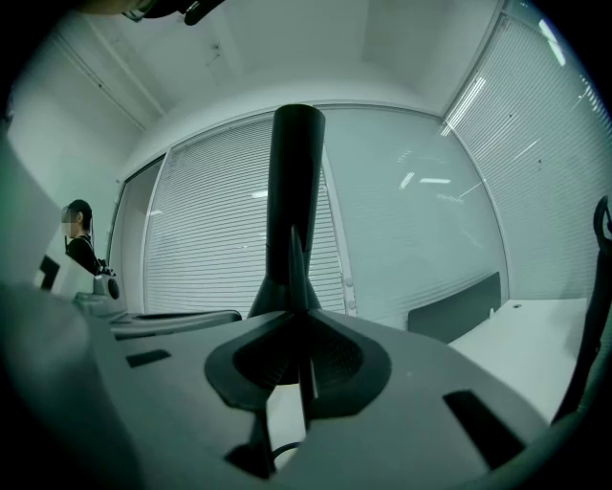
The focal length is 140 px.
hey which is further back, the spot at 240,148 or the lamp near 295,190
The spot at 240,148
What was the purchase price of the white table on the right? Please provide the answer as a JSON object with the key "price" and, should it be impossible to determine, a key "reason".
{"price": null, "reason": "The purchase price of the table cannot be determined from the photo."}
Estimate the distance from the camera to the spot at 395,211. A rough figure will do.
About 62 centimeters
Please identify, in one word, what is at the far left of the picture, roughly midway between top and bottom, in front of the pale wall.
Person
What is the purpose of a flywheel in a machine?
A flywheel stores rotational energy and helps to keep the speed of the machine steady.
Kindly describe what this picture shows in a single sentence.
The picture is a wide-angle, fisheye view of an office-like room with glass partitions and blinds, in which a dark upright cylinder stands in the centre foreground, a white table is on the right, and a person in dark clothing is on the left.
